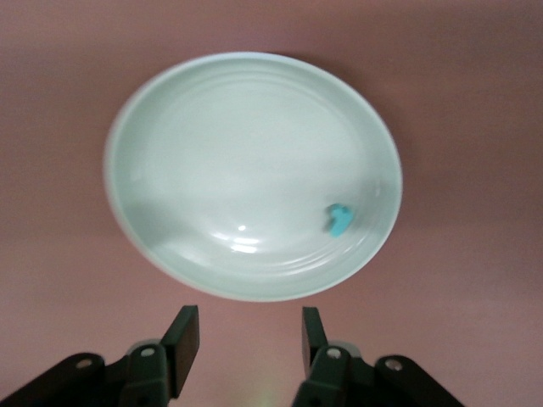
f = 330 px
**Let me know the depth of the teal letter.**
9.9in

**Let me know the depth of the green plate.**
8.4in

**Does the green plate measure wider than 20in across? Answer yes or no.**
no

